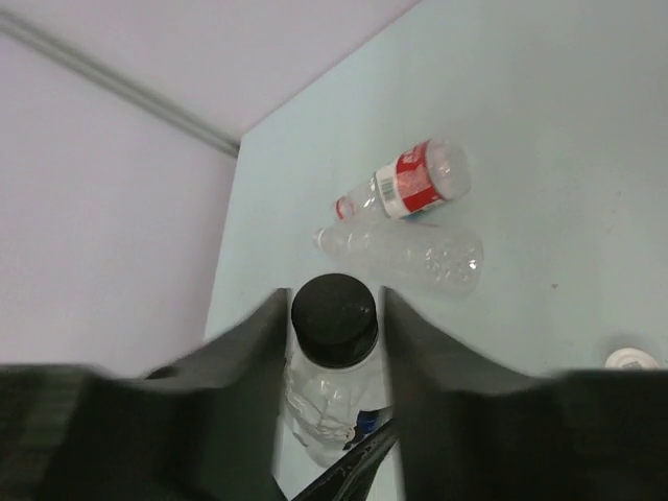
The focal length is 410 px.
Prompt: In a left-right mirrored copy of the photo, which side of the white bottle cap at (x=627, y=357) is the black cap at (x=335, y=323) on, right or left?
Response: Right.

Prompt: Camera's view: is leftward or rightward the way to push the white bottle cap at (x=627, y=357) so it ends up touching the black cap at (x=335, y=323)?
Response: Leftward.

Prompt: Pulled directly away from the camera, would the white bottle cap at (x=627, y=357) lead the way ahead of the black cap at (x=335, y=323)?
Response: Yes.

